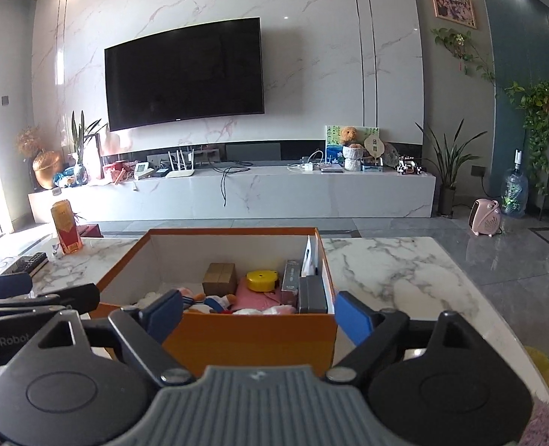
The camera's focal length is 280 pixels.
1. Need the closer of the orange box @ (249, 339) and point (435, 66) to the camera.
The orange box @ (249, 339) is closest.
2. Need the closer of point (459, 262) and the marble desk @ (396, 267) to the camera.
The marble desk @ (396, 267) is closest.
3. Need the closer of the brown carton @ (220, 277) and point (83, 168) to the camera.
The brown carton @ (220, 277) is closest.
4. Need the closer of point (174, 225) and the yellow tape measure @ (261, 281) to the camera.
The yellow tape measure @ (261, 281) is closest.
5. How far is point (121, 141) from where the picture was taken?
Close to 1968 millimeters.
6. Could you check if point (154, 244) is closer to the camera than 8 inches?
No
